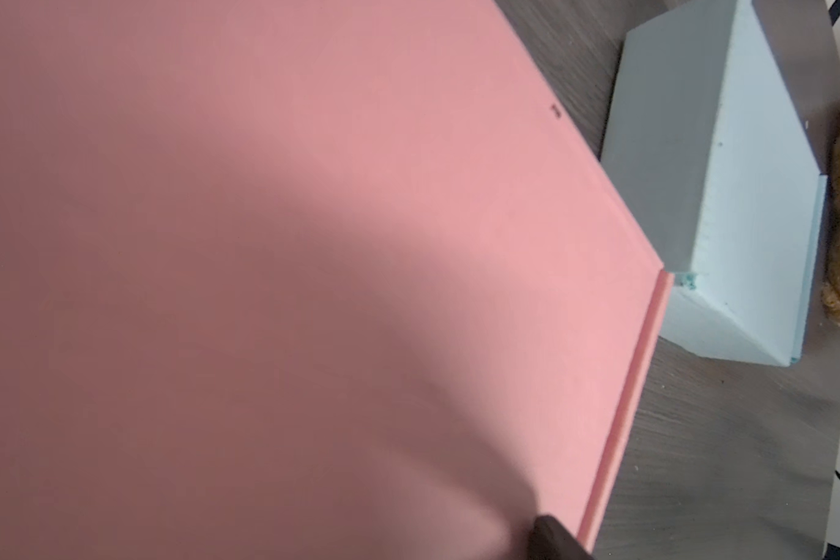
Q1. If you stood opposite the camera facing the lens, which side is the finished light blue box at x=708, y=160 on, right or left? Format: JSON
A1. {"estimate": "left"}

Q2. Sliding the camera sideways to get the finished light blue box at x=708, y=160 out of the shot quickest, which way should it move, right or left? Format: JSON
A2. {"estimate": "left"}

